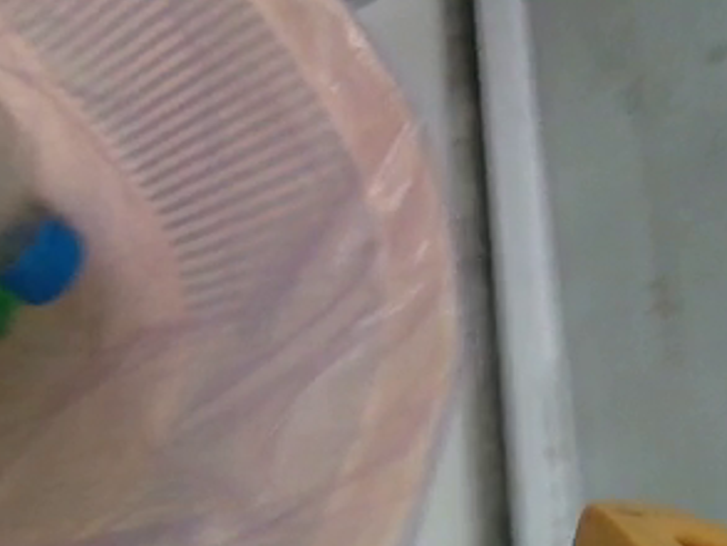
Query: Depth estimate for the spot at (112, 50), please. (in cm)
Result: 30.3 centimetres
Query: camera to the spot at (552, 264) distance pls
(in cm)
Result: 49.2 centimetres
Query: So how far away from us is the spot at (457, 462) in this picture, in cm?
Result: 52.5 centimetres
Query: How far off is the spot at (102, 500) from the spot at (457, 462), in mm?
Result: 263 millimetres
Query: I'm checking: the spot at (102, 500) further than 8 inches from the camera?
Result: yes
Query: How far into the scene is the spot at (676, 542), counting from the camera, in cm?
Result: 8.8 centimetres
